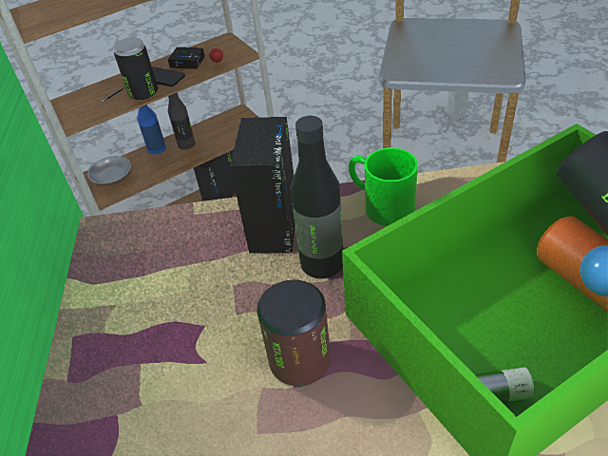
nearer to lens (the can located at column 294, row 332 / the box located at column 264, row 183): The can.
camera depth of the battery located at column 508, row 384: 64.1 cm.
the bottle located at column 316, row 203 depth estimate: 71.2 cm.
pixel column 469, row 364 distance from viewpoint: 69.7 cm.
